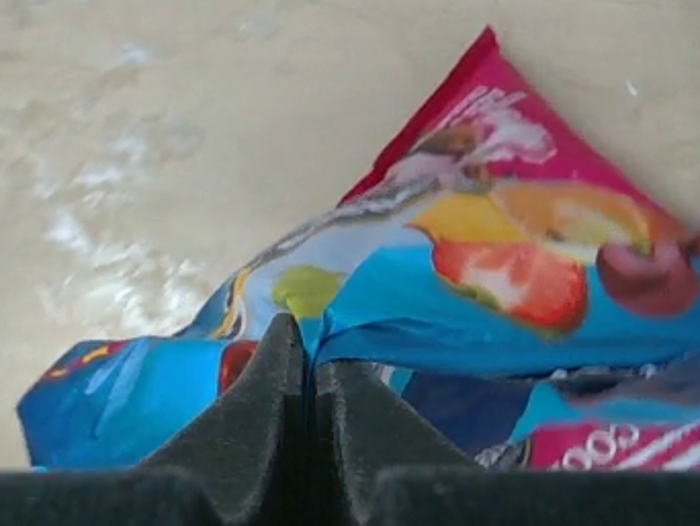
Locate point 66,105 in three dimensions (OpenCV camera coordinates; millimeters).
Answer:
(-155, -86, 431)

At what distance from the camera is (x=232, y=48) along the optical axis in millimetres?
422

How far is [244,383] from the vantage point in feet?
0.353

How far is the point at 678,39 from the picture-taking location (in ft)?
1.294

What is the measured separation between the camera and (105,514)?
1.32 inches

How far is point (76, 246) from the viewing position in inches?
16.65

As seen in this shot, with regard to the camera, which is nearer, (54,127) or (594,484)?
(594,484)

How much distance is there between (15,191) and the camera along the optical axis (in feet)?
1.410

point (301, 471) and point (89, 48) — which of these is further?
point (89, 48)

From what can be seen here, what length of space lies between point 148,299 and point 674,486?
0.398 m

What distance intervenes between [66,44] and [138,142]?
0.236 ft

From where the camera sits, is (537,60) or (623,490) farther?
(537,60)

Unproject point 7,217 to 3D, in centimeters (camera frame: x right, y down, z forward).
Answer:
(-18.7, -2.5, 42.9)

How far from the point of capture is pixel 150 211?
419 millimetres

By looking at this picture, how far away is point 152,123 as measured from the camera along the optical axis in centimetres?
42.4

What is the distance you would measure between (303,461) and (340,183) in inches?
12.79

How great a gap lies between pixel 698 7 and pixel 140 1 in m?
0.288
